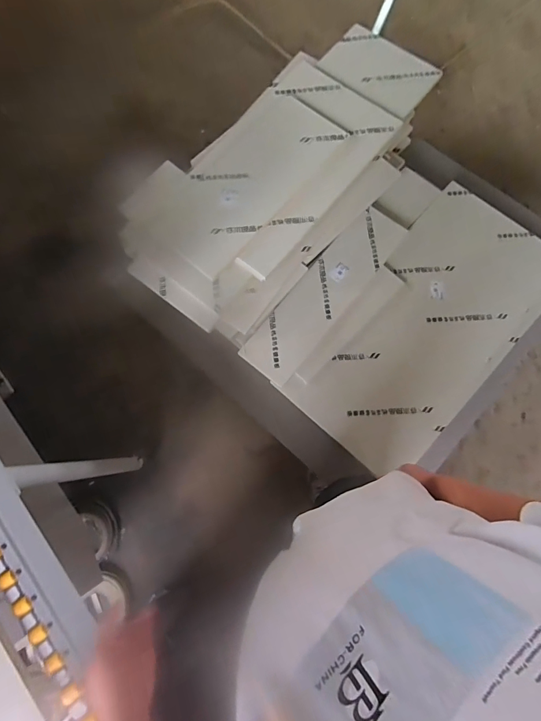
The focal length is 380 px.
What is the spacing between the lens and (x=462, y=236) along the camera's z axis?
1.171 meters

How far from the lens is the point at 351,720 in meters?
0.221

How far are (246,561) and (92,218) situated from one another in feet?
5.622

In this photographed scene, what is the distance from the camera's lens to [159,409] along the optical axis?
1587mm

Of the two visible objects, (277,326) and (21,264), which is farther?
(21,264)

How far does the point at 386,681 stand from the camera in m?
0.224

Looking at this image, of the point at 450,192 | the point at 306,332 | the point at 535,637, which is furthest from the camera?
the point at 450,192

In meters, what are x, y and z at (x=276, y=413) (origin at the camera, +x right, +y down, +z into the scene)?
(0.018, 0.161, 1.137)

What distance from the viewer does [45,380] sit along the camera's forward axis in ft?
5.385

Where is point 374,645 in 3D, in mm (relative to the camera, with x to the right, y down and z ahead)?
(68, 185, 246)

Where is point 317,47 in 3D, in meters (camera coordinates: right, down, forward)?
(0.258, -1.735, 2.097)

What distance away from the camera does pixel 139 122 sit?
2.084m

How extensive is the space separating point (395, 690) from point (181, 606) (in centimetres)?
134.1

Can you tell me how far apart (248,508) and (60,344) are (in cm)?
105.7

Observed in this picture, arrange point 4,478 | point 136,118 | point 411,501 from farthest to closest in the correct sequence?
point 136,118 > point 4,478 > point 411,501

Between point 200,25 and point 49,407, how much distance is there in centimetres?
221.2

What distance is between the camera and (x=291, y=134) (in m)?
1.047

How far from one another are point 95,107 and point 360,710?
283.3 cm

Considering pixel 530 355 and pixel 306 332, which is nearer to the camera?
pixel 306 332

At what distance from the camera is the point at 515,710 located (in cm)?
17.7

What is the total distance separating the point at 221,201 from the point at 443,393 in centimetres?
83.3

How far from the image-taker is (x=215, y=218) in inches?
39.51

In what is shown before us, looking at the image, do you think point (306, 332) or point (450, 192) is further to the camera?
point (450, 192)
